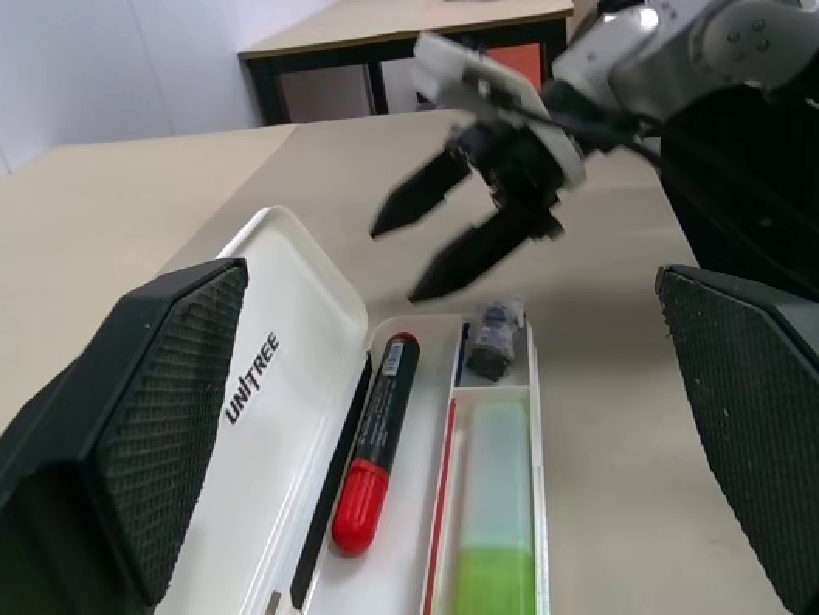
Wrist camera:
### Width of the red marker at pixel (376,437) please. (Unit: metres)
Around 0.016 metres, I'd say.

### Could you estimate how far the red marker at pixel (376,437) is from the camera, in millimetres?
It's about 255 millimetres away.

